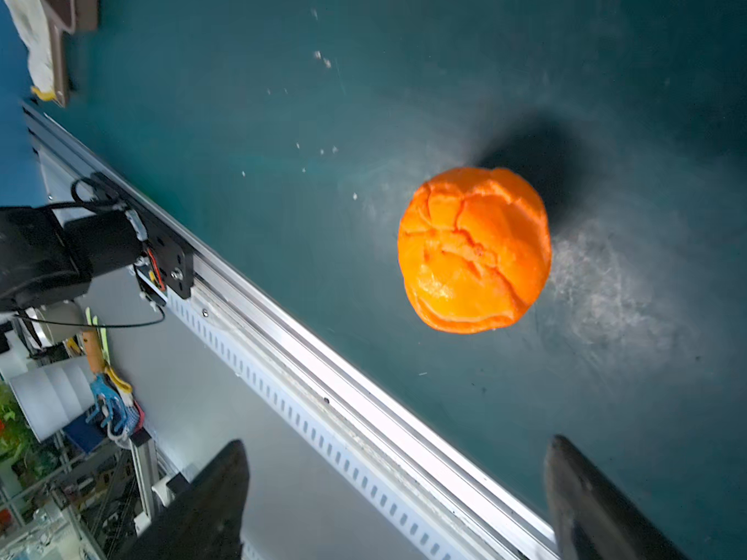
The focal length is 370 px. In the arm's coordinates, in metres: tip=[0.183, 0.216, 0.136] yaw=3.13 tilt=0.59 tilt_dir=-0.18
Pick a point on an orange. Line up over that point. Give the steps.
Orange: at (473, 230)
Going straight down, the gripper lands at: (492, 326)
Gap right in the picture ~ -0.011 m
Gap up in the picture ~ 0.037 m
Picture right, in the arm's axes = (cos(yaw), sin(yaw)) = (cos(3.13), sin(3.13)) = (-1.000, 0.012)
Picture up, in the arm's axes = (-sin(yaw), cos(yaw)) = (-0.012, -1.000)
Move = gap right * picture right + gap up * picture up = -0.011 * (-1.000, 0.012) + 0.037 * (-0.012, -1.000) = (0.011, -0.037) m
Goal = tip + move = (0.183, 0.216) + (0.011, -0.037) = (0.194, 0.179) m
Distance to move = sqrt(0.011**2 + (-0.037)**2) = 0.039 m
Already lined up (within 0.02 m)? 0.039 >= 0.02, so no
